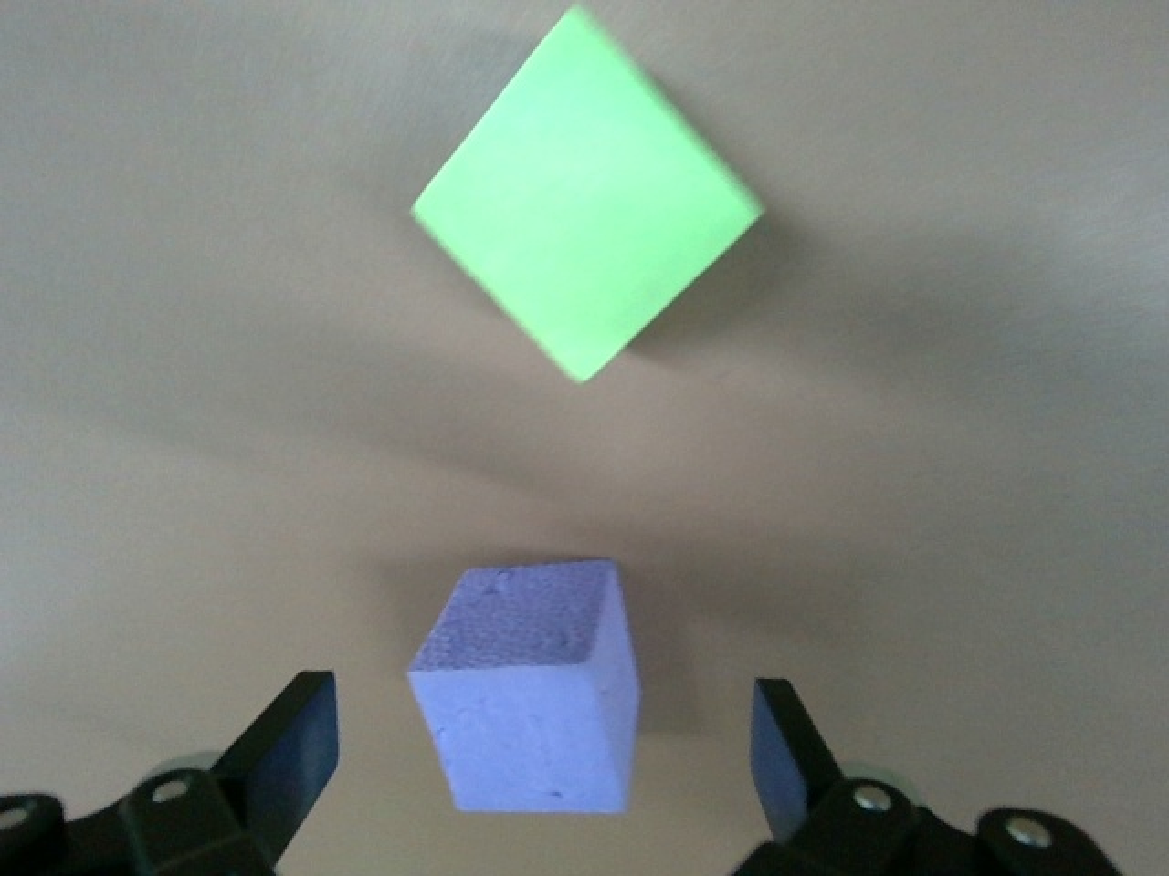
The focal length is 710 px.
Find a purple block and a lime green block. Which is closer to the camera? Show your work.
Purple block: at (521, 674), depth ≈ 21.6 cm
Lime green block: at (581, 201), depth ≈ 16.7 cm
Depths: 16.7 < 21.6
Answer: lime green block
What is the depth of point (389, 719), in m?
0.309
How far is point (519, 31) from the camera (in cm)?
20.5
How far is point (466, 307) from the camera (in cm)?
23.7
